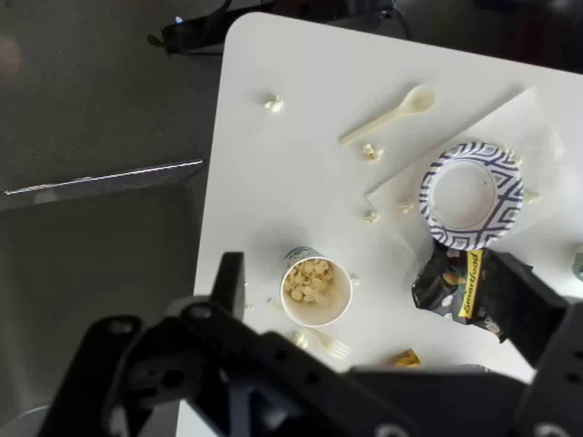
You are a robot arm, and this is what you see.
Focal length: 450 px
(1) Please determine how far apart the gold wrapper at column 405, row 359 and the fork at column 328, row 343 are.
a. 123 millimetres
b. 206 millimetres
c. 73 millimetres
d. 345 millimetres
Solution: a
(2) What's the distance from my viewpoint to the fork at column 328, row 343?
a. 2569 millimetres
b. 1051 millimetres
c. 672 millimetres
d. 1643 millimetres
Solution: c
(3) What's the distance from my viewpoint to the gold wrapper at column 405, row 359?
a. 1300 millimetres
b. 687 millimetres
Solution: b
(4) How far does the point at column 155, row 62 sit from the spoon at column 390, row 115?
a. 472 millimetres
b. 3318 millimetres
c. 1732 millimetres
d. 904 millimetres
Solution: d
(5) Please tell me whether the point at column 126, row 225 or the spoon at column 390, row 115 is farther from the camera.
a. the point at column 126, row 225
b. the spoon at column 390, row 115
Solution: a
(6) How far does the camera sit from the point at column 188, row 172?
a. 2013 millimetres
b. 3007 millimetres
c. 1348 millimetres
Solution: c
(7) What depth does the camera see the point at column 330, row 116 at?
a. 614 millimetres
b. 953 millimetres
Solution: a
